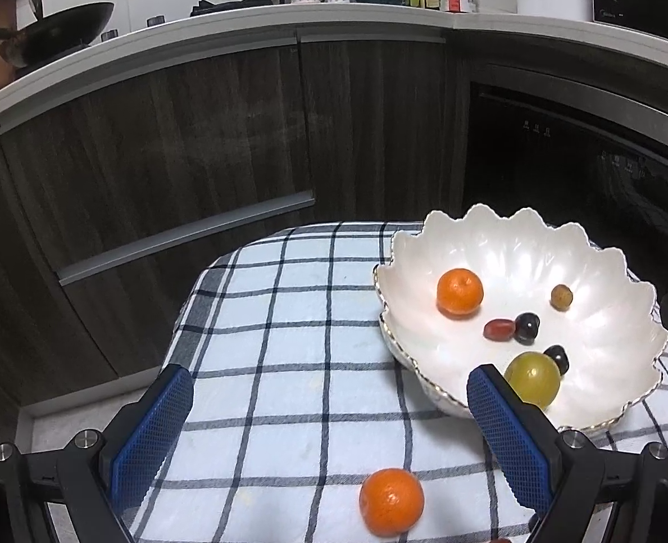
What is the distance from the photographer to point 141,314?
68.5cm

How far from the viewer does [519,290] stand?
13.66 inches

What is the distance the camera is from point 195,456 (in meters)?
0.223

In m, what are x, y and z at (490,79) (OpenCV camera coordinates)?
(0.349, -0.425, 0.624)

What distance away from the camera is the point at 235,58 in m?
0.508

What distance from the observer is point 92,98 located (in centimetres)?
42.6

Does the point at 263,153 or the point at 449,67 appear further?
the point at 449,67

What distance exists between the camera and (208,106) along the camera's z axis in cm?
53.6

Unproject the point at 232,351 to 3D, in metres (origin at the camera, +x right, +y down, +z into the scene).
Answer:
(-0.095, 0.075, 0.311)

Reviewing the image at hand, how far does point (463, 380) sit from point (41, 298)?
0.788m

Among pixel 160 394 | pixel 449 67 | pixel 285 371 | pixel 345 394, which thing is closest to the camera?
pixel 160 394

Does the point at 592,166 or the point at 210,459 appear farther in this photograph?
the point at 592,166

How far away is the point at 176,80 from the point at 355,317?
0.494 m

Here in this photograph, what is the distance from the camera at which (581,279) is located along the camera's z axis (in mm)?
315

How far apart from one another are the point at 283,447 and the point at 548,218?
0.681 meters

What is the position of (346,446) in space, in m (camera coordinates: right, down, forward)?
(0.009, 0.130, 0.233)

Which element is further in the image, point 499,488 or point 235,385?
point 235,385

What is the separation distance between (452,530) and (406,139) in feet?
2.477

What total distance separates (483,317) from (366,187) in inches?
20.50

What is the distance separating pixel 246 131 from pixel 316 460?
56.5cm

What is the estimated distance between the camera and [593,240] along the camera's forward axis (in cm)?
53.3

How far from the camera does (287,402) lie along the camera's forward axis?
266 mm

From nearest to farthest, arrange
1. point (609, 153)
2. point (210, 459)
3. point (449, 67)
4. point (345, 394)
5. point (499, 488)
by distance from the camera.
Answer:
1. point (499, 488)
2. point (210, 459)
3. point (345, 394)
4. point (609, 153)
5. point (449, 67)
